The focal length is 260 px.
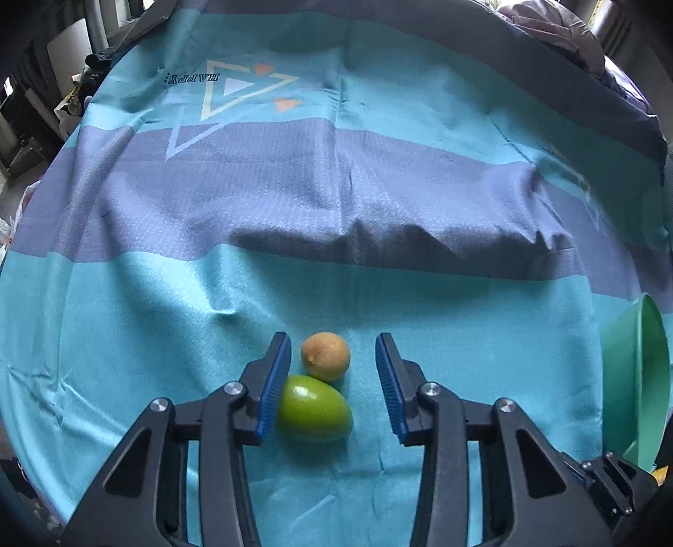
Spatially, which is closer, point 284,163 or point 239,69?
point 284,163

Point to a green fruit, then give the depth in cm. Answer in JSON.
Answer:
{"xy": [313, 415], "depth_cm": 10.3}

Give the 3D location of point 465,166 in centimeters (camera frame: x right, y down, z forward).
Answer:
(13.4, -11.5, 23.0)

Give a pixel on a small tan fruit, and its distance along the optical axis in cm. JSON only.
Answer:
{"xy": [325, 355], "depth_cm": 12.3}

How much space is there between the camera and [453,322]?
0.16 metres

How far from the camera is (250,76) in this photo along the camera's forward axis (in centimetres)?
24.9

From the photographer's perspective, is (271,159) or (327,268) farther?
(271,159)

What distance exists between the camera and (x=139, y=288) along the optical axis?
0.12m

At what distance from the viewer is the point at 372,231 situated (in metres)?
0.14

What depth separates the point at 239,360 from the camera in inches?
4.59

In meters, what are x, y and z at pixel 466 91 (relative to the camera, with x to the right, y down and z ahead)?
(0.199, -0.285, 0.286)

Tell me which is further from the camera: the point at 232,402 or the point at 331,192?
the point at 331,192

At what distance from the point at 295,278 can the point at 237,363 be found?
0.183ft

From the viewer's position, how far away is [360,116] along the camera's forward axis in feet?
0.77

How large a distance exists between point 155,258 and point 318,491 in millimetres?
166

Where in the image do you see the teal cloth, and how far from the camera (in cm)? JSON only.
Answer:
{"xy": [168, 336], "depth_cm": 10.8}

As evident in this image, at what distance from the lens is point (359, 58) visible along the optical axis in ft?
0.86

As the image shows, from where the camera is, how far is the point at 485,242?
15.7cm

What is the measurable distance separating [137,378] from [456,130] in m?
0.39

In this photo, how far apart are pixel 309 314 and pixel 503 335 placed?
0.14m
